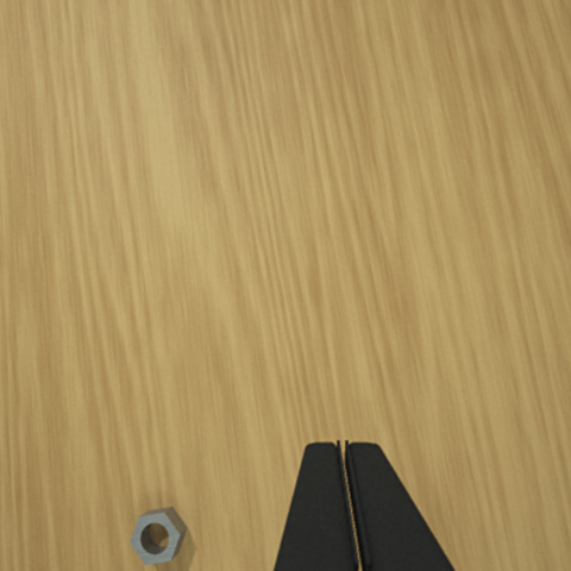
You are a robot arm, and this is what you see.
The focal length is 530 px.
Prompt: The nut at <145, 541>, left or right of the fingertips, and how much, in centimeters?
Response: 9.2 centimeters left

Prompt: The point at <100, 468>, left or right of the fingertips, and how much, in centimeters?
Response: 12.4 centimeters left

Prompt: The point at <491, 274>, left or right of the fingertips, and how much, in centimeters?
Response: 10.6 centimeters right

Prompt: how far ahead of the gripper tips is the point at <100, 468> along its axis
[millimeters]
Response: about 186 millimeters

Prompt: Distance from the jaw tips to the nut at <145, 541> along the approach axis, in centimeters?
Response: about 15.9 centimeters

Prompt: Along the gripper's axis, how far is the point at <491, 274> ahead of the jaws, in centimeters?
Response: about 20.7 centimeters

